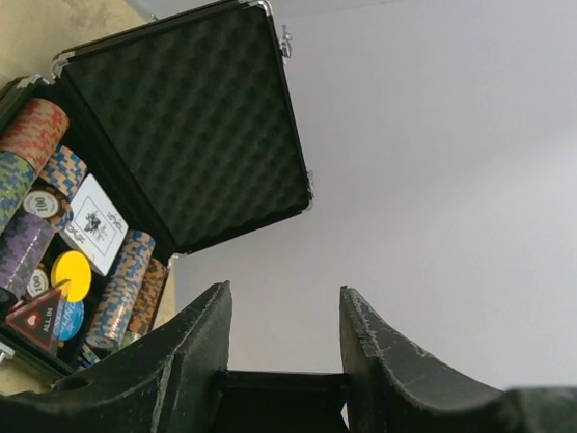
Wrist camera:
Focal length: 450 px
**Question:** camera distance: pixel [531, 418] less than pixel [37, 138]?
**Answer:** yes

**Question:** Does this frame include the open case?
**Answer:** yes

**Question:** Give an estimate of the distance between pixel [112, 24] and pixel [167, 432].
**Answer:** approx. 61.4 cm

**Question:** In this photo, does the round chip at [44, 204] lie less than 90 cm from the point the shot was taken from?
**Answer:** yes

